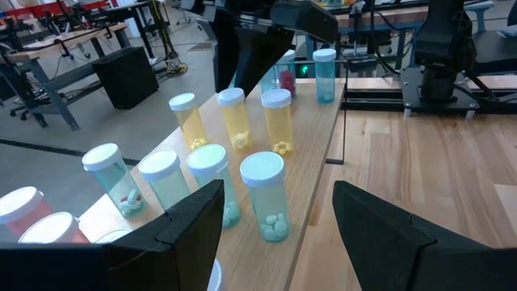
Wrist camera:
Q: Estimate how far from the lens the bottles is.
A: 15.3 centimetres
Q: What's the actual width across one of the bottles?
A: 2.3 centimetres
